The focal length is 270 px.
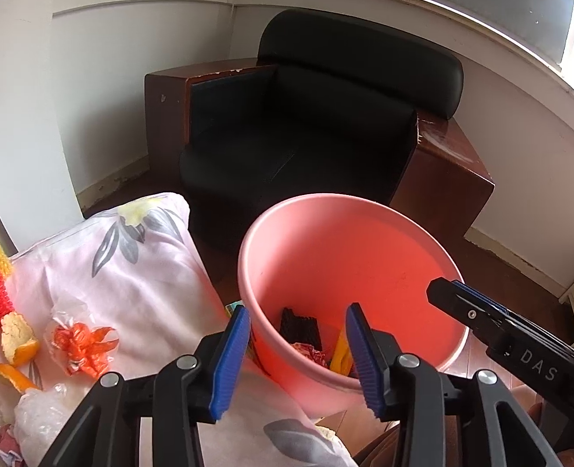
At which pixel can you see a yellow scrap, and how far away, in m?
[340,356], 0.352 m

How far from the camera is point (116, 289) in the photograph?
205mm

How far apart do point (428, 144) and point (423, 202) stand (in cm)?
11.4

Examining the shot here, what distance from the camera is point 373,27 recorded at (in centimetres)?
76.6

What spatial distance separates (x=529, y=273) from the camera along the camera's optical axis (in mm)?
1053

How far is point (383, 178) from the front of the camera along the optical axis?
71.7cm

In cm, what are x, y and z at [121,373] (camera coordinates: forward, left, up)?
(15.7, 12.7, -10.4)

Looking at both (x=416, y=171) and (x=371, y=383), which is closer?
(x=371, y=383)

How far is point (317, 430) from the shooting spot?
154 millimetres

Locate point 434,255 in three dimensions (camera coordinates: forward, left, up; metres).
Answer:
(0.270, -0.165, -0.024)

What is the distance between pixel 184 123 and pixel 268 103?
428 mm

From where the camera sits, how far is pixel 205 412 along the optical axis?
6.2cm

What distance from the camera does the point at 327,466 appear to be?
127 mm

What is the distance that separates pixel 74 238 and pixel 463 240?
57.71 inches

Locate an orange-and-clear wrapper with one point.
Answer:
(80,342)

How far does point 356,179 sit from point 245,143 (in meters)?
0.319

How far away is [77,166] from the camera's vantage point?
2.688 feet

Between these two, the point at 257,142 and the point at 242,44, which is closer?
the point at 257,142

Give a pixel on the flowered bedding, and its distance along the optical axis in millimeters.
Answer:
(139, 278), 218 millimeters

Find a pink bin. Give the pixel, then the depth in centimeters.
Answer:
(345,231), 32.3 centimeters

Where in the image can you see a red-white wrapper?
(312, 353)

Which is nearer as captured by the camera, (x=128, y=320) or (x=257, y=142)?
(x=128, y=320)
